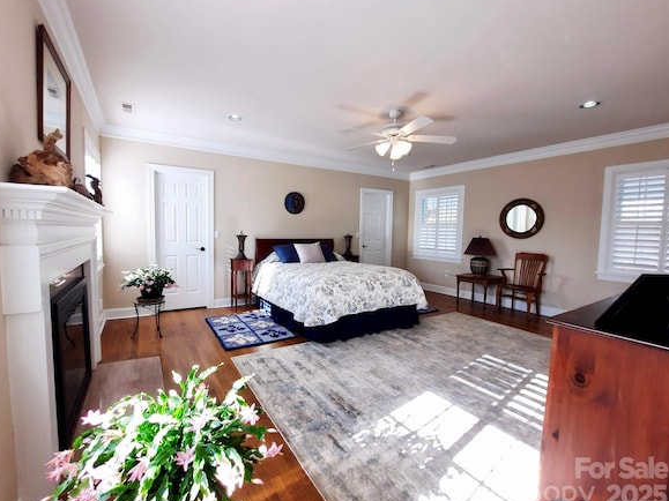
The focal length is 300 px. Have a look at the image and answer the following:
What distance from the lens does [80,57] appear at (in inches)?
88.7

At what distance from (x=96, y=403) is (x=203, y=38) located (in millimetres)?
2664

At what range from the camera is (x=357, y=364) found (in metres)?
2.82

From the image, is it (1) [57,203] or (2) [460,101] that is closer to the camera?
(1) [57,203]

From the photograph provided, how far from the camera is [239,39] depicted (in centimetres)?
208

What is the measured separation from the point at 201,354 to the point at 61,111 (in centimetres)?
229

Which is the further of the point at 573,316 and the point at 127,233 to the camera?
the point at 127,233

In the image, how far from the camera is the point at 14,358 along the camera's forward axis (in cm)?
120

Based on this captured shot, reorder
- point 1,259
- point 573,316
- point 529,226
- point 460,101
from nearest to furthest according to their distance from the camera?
point 1,259
point 573,316
point 460,101
point 529,226

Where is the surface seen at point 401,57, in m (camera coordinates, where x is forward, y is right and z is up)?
(2.28, 0.50, 1.46)

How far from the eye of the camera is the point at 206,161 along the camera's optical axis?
14.8 feet

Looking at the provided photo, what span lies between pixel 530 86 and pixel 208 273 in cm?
452

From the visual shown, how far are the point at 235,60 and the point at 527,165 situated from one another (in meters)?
4.62

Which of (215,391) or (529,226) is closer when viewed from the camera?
(215,391)

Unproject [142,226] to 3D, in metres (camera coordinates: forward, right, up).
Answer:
(4.09, -2.67, 0.33)

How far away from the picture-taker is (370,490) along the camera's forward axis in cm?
150

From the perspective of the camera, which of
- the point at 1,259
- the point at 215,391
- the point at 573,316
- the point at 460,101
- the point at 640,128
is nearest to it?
the point at 1,259

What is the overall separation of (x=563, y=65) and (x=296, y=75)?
210 cm

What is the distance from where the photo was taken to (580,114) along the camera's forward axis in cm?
335

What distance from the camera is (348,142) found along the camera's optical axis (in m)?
4.47

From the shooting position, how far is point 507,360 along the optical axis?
3.00 m

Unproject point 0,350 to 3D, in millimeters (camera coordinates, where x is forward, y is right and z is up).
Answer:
(1132, -1302, -389)

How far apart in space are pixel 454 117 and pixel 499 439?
309 cm
